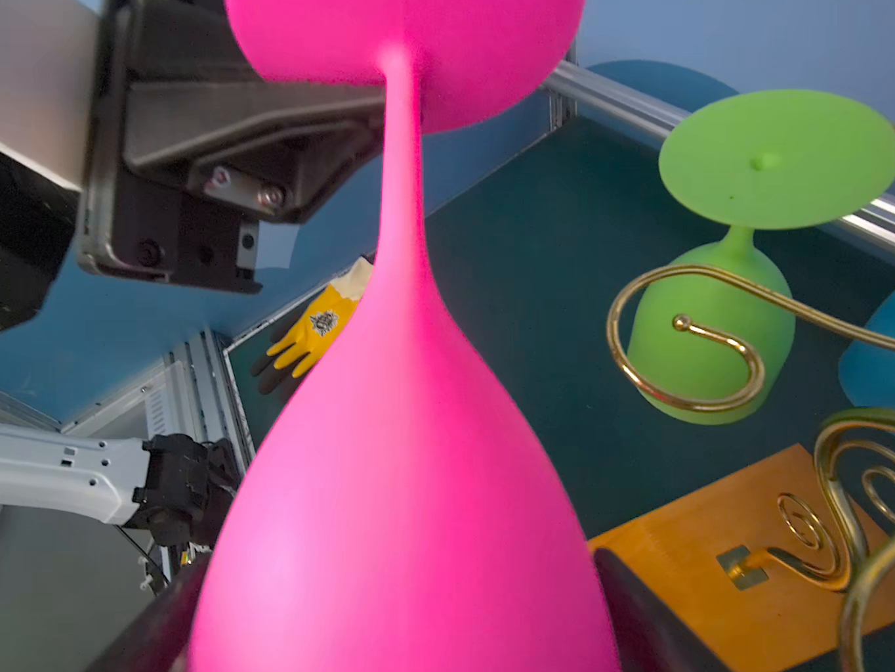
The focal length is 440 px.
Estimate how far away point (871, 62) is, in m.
0.418
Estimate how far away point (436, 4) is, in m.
0.096
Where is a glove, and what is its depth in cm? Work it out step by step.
Location: (303, 336)
Opposite edges: (259, 390), (365, 258)
Size in pixels = sqrt((365 - 259)**2 + (390 - 258)**2) = 169 px
Actual size ~ 25.5 cm
Depth = focal length * actual size / size in pixels = 440 * 25.5 / 169 = 66.4 cm
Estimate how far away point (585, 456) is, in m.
0.467
